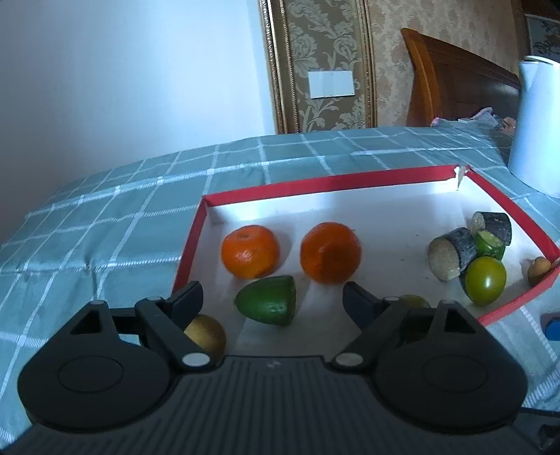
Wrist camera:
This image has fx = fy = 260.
What's the 3D distance point <433, 43> to the grey checked cloth near <105, 227>, in millimetres? Answer: 1332 millimeters
Tell me the distance between the camera and point <204, 94>. Use millimetres. Answer: 712 millimeters
how far apart point <204, 94> and the small yellow fruit near <206, 335>
Use millimetres. Answer: 754 millimeters
200 millimeters — is the grey checked cloth near <105, 227> closer than that to the camera? Answer: No
I want to know how far point <168, 11> is from the camera. Use millimetres. Answer: 539 millimeters
I want the depth gap: how far behind point <105, 348> is the small yellow fruit near <206, 335>, in millimetres? Answer: 76 millimeters
Between the red box near <315, 183> and the green tomato near <487, 279>, which is nearer the lens? Answer: The green tomato
What's the distance to point <406, 207> from the camera position, in millimetres? Answer: 254 millimeters
